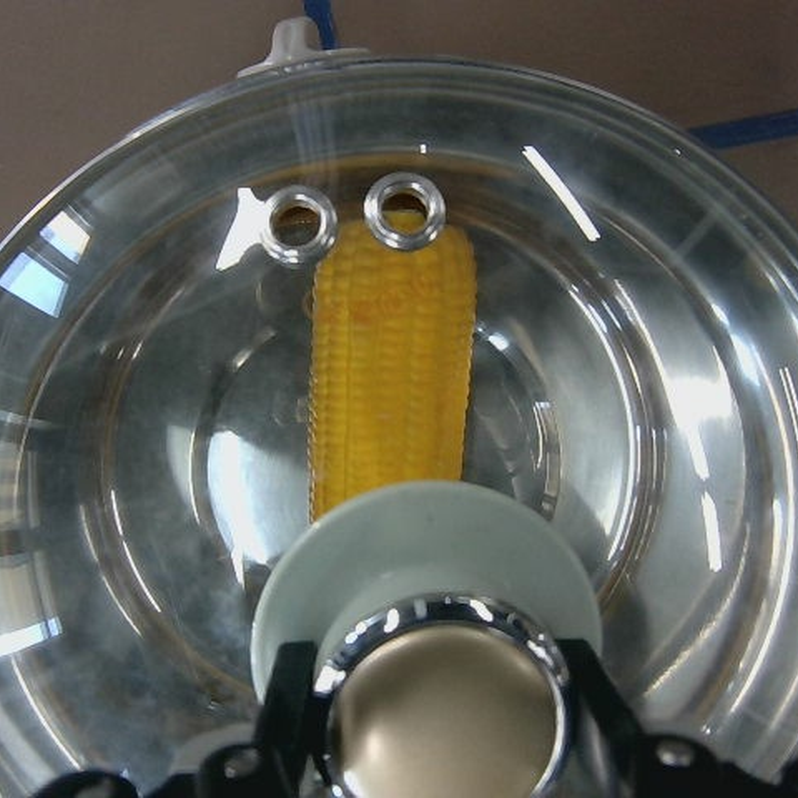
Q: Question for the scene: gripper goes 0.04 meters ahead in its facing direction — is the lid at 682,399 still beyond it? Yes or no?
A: Yes.
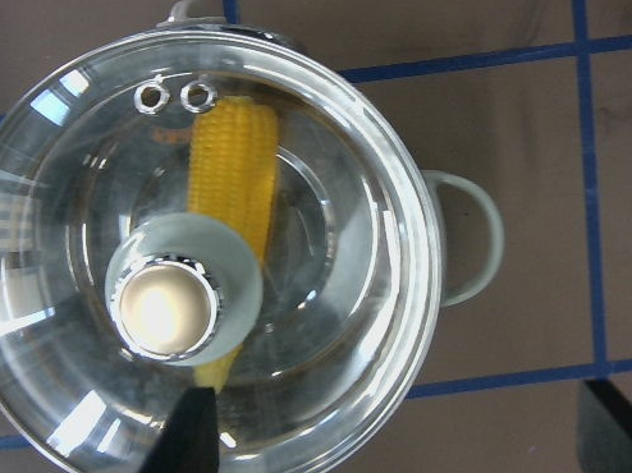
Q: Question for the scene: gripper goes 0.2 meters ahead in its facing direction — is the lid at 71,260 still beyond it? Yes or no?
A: No.
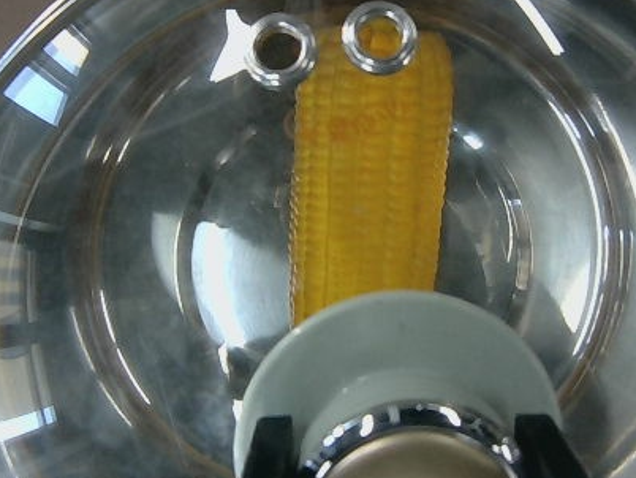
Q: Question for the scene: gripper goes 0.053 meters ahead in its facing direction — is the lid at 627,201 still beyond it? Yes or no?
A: Yes.
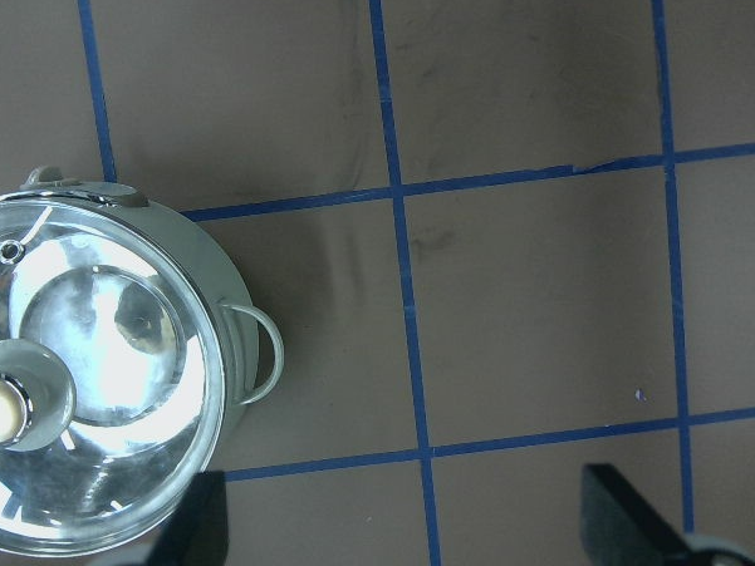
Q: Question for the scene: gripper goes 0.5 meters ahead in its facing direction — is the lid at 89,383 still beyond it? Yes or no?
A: No.
